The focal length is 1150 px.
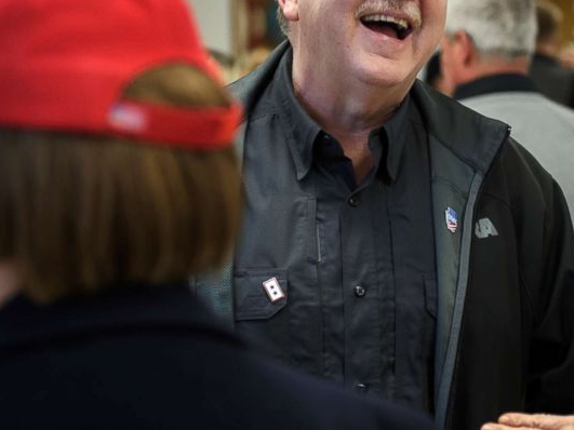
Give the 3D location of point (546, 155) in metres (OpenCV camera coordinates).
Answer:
(0.73, -0.17, 3.21)

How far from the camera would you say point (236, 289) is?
2.03 metres

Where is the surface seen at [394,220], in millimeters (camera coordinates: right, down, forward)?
(195, 11, 2096)

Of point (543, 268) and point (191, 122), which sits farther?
point (543, 268)

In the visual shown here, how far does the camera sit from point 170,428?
0.95 m

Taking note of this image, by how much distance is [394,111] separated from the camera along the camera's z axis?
7.18ft

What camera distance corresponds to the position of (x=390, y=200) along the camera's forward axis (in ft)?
6.94

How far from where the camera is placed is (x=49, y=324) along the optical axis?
963 millimetres

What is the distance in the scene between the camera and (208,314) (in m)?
1.02

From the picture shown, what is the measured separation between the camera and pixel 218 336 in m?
1.01

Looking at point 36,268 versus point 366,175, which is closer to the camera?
point 36,268

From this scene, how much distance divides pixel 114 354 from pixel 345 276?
112 cm

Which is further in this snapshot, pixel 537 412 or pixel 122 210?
pixel 537 412

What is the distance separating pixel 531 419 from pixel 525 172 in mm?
607

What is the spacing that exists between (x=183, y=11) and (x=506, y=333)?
3.94 feet

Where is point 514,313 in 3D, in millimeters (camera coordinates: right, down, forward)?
(415, 181, 2095)

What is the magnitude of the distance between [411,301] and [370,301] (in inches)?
3.0

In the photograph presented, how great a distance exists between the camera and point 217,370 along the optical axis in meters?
0.98

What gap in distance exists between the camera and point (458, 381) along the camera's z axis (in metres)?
2.04

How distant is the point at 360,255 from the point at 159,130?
1.12 m

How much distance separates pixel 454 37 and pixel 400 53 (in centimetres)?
156
